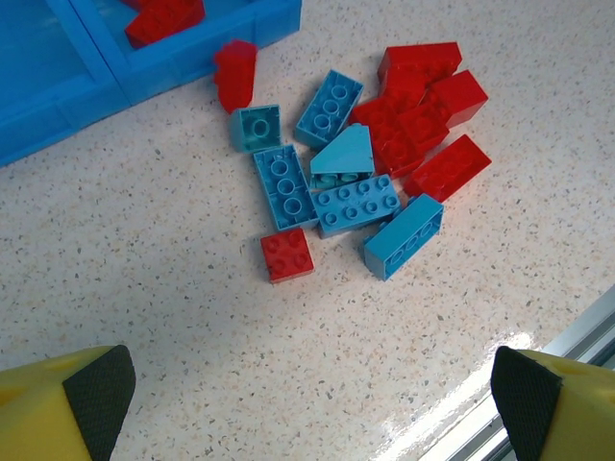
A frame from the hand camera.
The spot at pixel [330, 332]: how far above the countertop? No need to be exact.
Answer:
Its height is 0 cm.
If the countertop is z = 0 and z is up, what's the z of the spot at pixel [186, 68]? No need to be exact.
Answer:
Its height is 3 cm.
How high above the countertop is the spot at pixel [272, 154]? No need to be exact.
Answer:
Its height is 2 cm.
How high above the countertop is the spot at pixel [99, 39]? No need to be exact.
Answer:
It's 8 cm up.
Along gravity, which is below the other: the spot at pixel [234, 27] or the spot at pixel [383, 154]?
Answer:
The spot at pixel [383, 154] is lower.
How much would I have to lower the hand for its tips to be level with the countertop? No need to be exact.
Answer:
The drop is 18 cm.
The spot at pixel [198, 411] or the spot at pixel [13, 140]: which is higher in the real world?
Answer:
The spot at pixel [13, 140] is higher.
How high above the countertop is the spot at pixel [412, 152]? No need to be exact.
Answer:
It's 2 cm up.
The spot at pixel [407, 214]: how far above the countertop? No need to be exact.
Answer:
It's 3 cm up.
